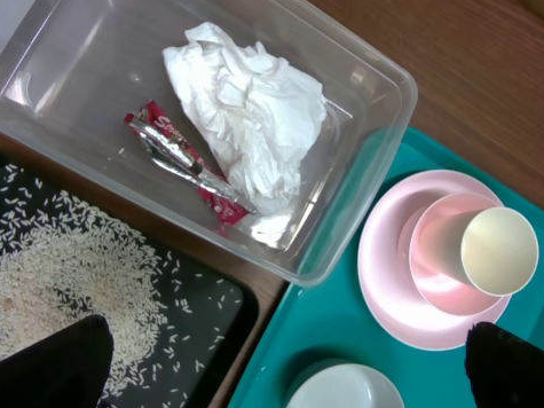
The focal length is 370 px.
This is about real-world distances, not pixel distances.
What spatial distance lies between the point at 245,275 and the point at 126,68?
0.223 metres

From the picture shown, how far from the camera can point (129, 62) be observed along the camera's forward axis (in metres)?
0.348

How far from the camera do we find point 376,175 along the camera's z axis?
28.3cm

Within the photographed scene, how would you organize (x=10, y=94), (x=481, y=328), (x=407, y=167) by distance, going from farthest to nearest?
(x=407, y=167) → (x=10, y=94) → (x=481, y=328)

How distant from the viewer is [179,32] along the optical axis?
1.163 ft

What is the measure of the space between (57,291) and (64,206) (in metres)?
0.076

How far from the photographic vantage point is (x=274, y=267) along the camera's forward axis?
272mm

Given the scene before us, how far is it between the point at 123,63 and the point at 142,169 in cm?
9.8

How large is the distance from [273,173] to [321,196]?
73 millimetres

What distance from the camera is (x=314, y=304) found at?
1.227 ft

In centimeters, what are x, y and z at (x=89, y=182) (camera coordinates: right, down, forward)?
(-16.4, -1.9, 34.4)

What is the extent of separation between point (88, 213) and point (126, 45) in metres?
0.158

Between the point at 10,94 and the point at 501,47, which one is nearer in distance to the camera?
the point at 10,94

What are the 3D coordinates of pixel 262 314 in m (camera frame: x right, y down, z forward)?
(-0.008, 0.109, 0.368)

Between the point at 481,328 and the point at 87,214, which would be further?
the point at 87,214

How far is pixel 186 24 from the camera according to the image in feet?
1.167

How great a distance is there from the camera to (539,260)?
415mm

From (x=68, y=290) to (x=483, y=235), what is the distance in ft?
1.221

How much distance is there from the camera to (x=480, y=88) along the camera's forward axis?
0.409 meters

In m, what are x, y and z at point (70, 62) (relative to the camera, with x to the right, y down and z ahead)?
(-0.179, -0.126, 0.339)

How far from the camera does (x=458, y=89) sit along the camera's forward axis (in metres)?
0.405

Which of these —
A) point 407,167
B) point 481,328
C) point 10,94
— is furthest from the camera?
point 407,167

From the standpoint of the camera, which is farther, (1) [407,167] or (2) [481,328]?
(1) [407,167]
